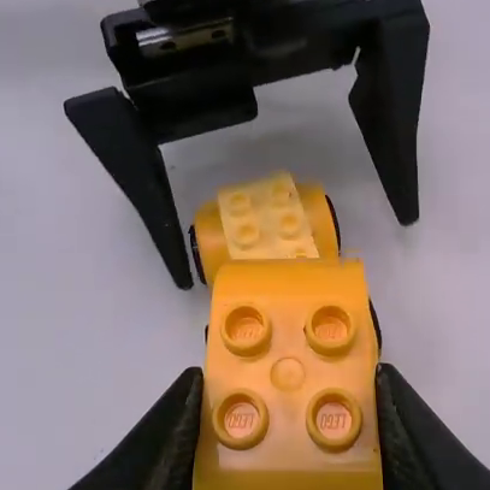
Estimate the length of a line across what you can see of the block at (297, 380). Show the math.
Real size ≈ 3.1 cm
Edges: (205, 380), (373, 380)
Size in pixels = 373 − 205 = 168 px
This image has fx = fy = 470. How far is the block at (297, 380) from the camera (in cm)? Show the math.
Distance = focal length × real size ÷ size in pixels = 470 × 3.1 ÷ 168 = 8.7 cm
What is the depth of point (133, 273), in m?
0.215
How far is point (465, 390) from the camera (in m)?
0.176
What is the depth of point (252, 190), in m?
0.188
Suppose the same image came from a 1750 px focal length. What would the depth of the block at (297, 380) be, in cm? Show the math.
Distance = focal length × real size ÷ size in pixels = 1750 × 3.1 ÷ 168 = 32.3 cm
